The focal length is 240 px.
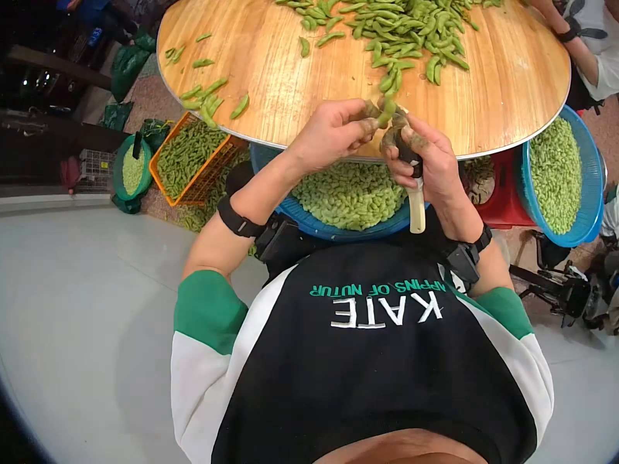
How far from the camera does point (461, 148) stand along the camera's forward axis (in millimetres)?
287

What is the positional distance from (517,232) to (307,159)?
4.168ft

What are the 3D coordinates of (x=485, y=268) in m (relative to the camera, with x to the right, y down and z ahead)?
(0.271, 0.061, 0.292)

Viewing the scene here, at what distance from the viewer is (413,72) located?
0.944 ft

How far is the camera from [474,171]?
920mm

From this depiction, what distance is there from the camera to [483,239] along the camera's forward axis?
26.5 centimetres

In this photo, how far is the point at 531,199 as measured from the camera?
0.376 m

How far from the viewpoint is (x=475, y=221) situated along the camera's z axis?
0.265 metres

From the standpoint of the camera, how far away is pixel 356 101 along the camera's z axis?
242 millimetres

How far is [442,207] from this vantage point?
0.273 meters

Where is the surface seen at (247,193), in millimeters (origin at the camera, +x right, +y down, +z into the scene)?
(-74, -45, 277)

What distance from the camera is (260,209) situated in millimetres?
283

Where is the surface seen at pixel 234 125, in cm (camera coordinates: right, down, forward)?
(-12.6, -17.3, 35.0)

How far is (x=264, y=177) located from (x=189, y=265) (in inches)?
6.50

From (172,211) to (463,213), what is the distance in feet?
4.651

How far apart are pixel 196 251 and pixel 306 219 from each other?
25.4 cm

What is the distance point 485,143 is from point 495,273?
0.684ft
